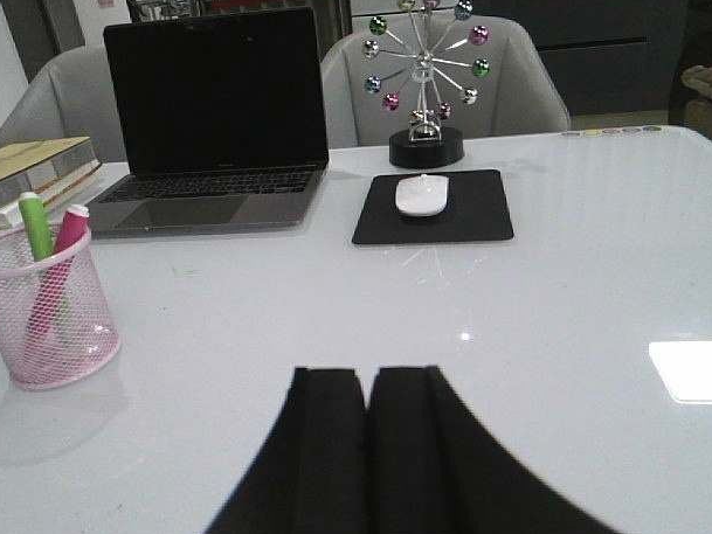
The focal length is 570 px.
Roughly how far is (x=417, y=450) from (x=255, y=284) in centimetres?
45.8

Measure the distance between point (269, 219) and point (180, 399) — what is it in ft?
0.947

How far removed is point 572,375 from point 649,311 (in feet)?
0.338

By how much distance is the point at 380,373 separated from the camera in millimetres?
113

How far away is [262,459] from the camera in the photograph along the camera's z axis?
0.086 meters

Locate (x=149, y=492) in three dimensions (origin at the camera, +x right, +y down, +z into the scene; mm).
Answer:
(-118, 129, 334)

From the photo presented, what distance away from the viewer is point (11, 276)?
38.1 centimetres

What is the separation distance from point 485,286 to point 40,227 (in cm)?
35.6

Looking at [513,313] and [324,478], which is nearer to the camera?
[324,478]

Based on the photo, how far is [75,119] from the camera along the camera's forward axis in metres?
1.201

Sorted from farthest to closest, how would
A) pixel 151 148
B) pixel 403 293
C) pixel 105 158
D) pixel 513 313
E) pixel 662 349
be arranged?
pixel 105 158, pixel 151 148, pixel 403 293, pixel 513 313, pixel 662 349

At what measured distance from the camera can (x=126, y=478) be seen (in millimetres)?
345

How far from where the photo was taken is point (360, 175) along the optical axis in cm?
77.8

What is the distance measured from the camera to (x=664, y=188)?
636 millimetres

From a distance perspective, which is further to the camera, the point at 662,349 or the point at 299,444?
the point at 662,349

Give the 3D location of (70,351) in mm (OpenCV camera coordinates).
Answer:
(-208, 61, 425)

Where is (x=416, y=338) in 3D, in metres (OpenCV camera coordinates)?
(0.046, 0.054, 0.438)

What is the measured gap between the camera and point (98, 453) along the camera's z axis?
1.198 feet

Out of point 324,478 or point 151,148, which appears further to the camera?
point 151,148

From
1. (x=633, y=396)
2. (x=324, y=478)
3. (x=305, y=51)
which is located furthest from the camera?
(x=305, y=51)

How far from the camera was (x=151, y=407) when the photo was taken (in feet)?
1.311

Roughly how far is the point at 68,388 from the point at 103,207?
1.206 ft

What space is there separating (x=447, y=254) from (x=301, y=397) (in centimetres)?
46.1
